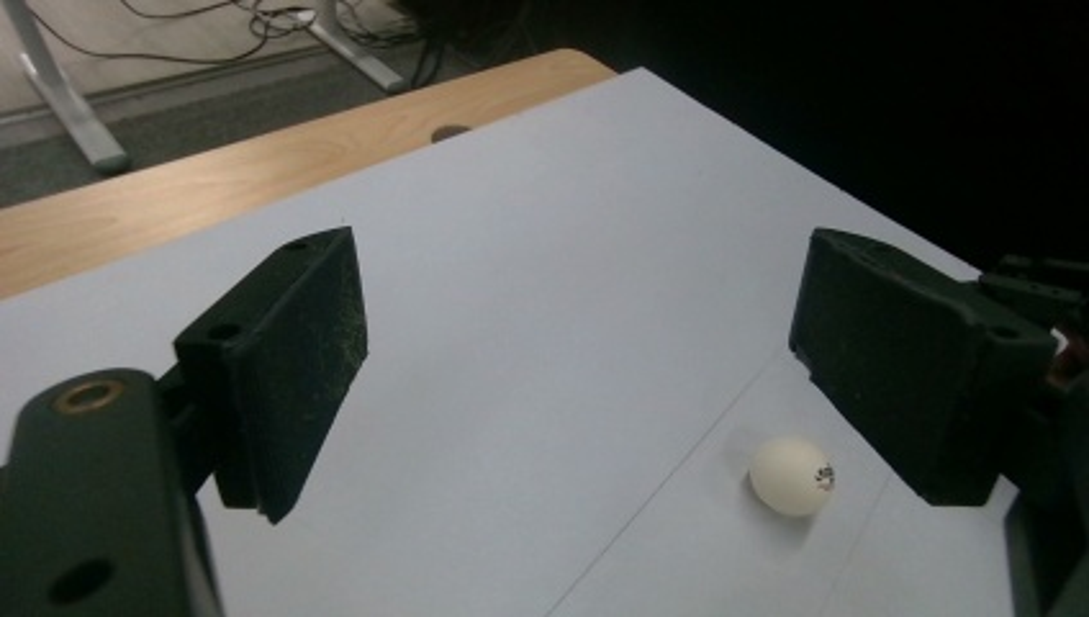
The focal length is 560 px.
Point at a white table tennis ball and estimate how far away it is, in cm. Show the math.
Position in the image: (792, 476)
Opposite edges: (792, 438), (792, 515)
Size in pixels = 515 - 438 = 77 px
True size ≈ 3.8 cm
Depth = focal length * true size / size in pixels = 560 * 3.8 / 77 = 27.6 cm
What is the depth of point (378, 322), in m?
0.328
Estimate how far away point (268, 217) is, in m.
0.369
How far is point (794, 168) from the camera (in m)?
0.558
